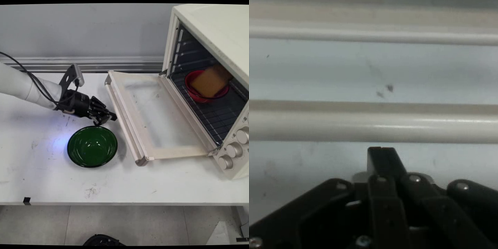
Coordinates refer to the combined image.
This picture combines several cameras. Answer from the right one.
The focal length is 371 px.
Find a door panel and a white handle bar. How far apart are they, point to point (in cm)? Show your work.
Door panel: pixel (308, 71), depth ≈ 30.7 cm
White handle bar: pixel (277, 125), depth ≈ 16.3 cm
Gap across the image ≈ 3.7 cm
Depth gap = 30.7 - 16.3 = 14.4 cm
Total distance = sqrt(gap across the image^2 + depth gap^2) = sqrt(3.7^2 + 14.4^2) = 14.9 cm
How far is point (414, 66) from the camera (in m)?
0.32
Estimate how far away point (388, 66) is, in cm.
31.3
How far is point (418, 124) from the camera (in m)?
0.17
